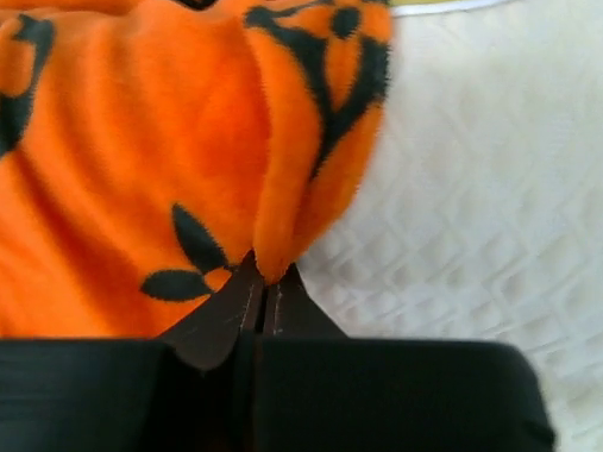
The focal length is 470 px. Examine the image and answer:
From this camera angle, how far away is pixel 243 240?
5.91 inches

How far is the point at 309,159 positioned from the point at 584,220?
0.288ft

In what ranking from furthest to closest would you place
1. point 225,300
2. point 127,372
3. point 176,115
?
point 176,115 > point 225,300 > point 127,372

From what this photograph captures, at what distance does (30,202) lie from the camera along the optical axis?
159 millimetres

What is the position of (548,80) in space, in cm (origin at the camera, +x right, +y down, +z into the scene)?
(7.2, -4.3, 13.9)

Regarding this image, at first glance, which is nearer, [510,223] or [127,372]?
[127,372]

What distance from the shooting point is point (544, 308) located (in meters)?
0.158

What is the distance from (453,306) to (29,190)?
0.150 m

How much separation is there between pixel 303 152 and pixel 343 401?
0.103m

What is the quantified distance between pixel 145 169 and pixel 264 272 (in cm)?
5.6

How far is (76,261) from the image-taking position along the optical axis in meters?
0.164

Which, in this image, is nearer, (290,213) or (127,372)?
(127,372)

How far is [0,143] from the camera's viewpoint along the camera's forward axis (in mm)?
155

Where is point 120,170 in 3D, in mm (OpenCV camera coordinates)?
(-58, -18, 150)

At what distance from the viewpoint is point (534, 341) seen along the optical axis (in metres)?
0.162

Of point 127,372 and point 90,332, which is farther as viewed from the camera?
point 90,332

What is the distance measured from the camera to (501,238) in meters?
0.153

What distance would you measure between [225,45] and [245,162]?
0.035m

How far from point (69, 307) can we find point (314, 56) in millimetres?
121

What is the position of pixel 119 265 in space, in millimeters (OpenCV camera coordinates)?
(-64, 14, 165)

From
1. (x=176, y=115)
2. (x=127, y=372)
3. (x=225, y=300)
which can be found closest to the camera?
(x=127, y=372)

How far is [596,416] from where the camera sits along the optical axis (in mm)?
166

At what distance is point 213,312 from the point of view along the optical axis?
0.097 m
